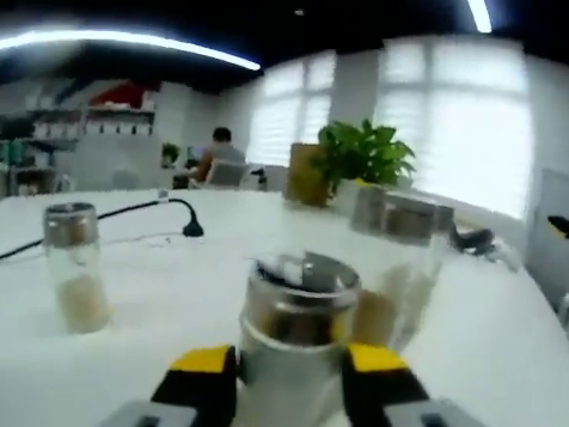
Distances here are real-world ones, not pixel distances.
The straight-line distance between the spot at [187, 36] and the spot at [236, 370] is 413.2 centimeters.
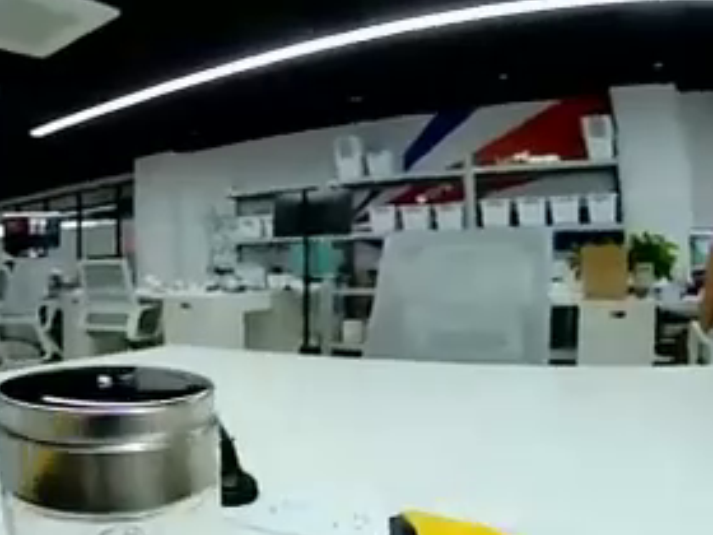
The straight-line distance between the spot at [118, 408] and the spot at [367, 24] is 383.6 centimeters.
